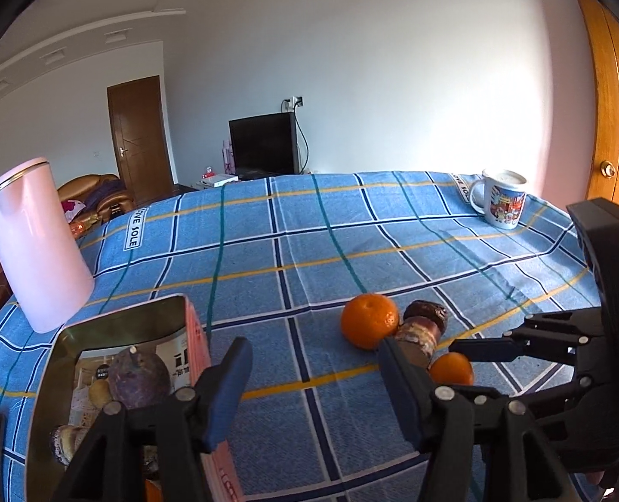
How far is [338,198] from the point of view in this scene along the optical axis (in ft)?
1.385

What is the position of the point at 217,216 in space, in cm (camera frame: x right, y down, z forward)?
(-14.2, -5.5, 38.5)

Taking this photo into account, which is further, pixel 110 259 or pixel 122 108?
pixel 122 108

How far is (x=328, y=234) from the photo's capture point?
1.218 ft

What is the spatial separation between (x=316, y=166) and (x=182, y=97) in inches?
101.44

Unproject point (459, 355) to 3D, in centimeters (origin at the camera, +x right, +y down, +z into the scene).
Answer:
(10.2, 6.9, 14.7)

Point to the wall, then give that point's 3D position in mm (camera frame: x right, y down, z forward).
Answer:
[472,89], at (715, -745, 843)

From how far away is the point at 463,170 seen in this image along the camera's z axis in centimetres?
105.8

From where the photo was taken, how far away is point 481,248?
12.76 inches

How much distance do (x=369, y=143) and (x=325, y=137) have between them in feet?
1.067

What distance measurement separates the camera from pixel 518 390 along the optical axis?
13.4cm

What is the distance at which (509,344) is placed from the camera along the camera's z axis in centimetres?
13.1

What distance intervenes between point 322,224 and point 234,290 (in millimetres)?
173

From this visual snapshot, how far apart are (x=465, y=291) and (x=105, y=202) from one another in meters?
3.388

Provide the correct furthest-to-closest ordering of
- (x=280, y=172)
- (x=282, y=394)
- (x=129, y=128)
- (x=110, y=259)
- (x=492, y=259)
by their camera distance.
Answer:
1. (x=129, y=128)
2. (x=280, y=172)
3. (x=110, y=259)
4. (x=492, y=259)
5. (x=282, y=394)

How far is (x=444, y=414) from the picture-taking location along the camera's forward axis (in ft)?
0.193

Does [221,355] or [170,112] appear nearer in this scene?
[221,355]

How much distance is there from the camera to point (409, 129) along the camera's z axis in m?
1.164
